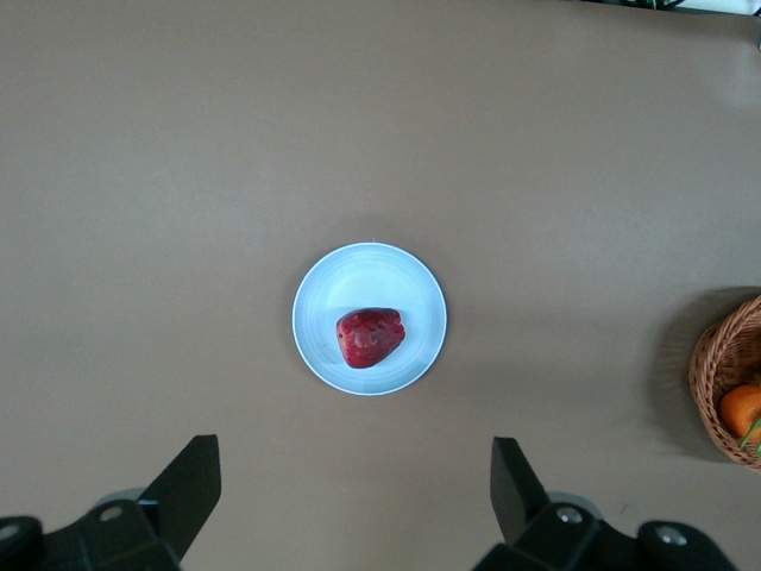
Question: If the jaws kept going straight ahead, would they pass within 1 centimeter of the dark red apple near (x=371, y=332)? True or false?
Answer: False

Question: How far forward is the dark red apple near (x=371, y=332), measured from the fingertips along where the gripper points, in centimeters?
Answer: 39.0 centimeters from the fingertips.

